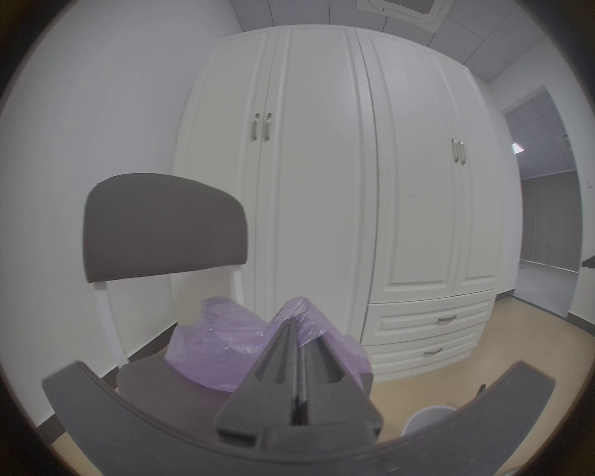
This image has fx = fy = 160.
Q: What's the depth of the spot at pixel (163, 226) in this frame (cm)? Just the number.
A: 25.8
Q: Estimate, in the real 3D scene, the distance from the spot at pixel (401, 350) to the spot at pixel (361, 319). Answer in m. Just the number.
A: 0.279
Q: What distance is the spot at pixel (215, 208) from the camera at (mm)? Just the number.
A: 364
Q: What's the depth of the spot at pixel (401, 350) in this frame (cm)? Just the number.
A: 51.8
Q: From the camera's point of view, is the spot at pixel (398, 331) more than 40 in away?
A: no
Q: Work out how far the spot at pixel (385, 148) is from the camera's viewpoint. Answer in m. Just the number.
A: 0.465
